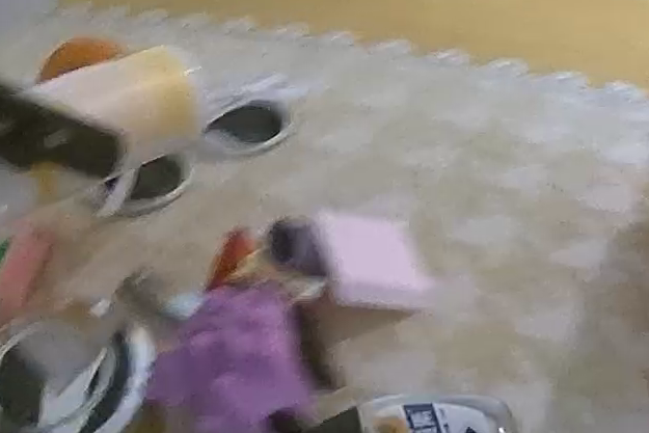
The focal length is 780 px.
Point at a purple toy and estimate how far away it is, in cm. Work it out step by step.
Pixel: (235, 372)
Edges: (186, 324), (306, 408)
Size in pixels = sqrt((306 - 186)**2 + (408 - 324)**2) = 146 px
Physical size ~ 4.8 cm
Distance from the camera = focal length * physical size / size in pixels = 780 * 4.8 / 146 = 25.6 cm
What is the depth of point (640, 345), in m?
0.296
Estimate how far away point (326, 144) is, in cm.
38.4
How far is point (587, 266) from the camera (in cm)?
32.7
